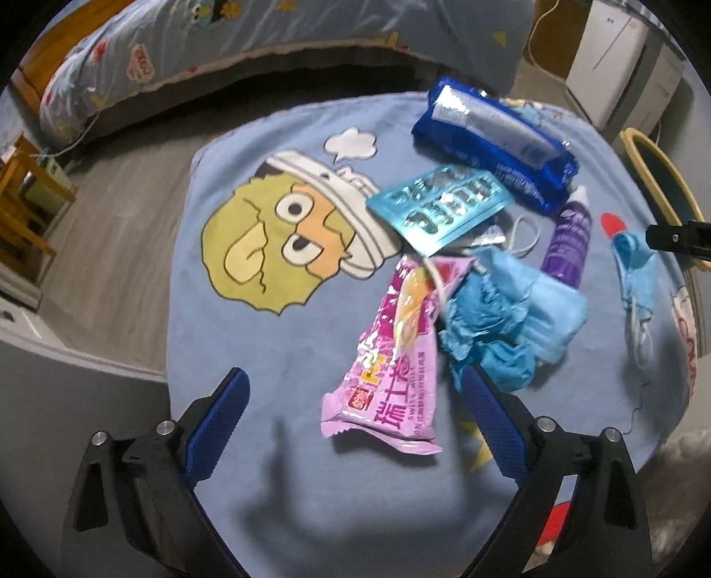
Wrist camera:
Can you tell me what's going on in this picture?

A gripper with blue-padded fingers is positioned over a blue cartoon-print cloth holding a pink snack packet, a blister pack, crumpled blue material, a purple bottle and a shiny blue package.

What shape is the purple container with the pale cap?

A slim cylinder

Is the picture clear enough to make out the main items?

Yes, the main items are clear enough to make out, though the image looks a little soft.

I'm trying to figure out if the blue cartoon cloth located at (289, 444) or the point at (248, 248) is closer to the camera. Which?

blue cartoon cloth located at (289, 444)

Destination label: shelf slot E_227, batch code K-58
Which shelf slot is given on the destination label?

The label gives shelf slot E_227.

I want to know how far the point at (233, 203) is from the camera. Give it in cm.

19.8

